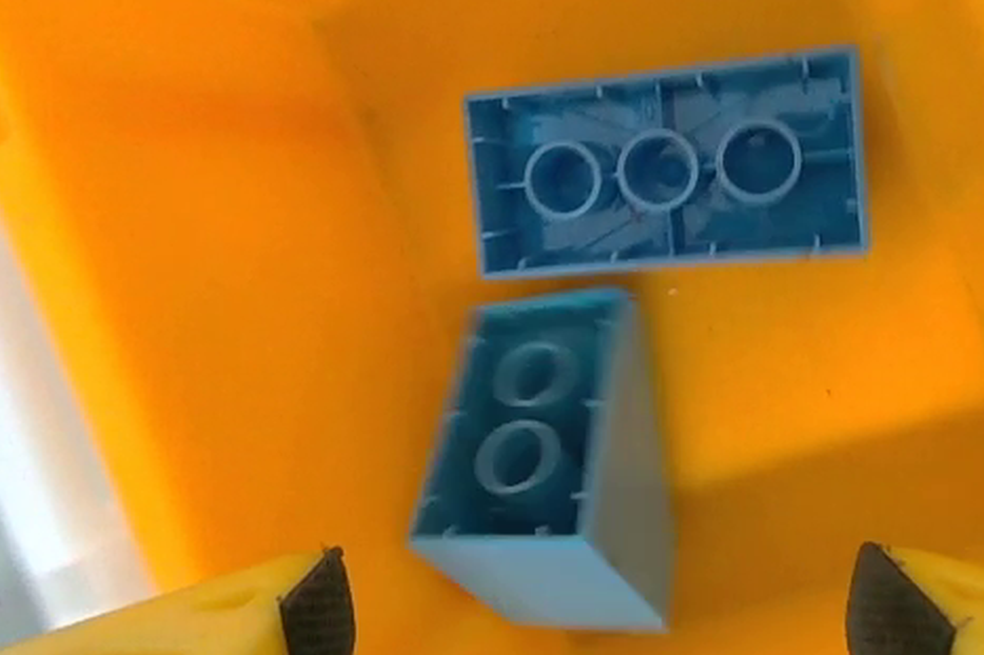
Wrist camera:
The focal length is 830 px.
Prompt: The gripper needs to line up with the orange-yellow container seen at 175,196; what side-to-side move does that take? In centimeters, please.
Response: 6.0 centimeters to the left

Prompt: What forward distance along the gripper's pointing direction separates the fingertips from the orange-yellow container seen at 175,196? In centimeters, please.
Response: 4.2 centimeters

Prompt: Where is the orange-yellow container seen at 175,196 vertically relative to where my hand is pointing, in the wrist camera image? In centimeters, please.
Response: 3.2 centimeters up

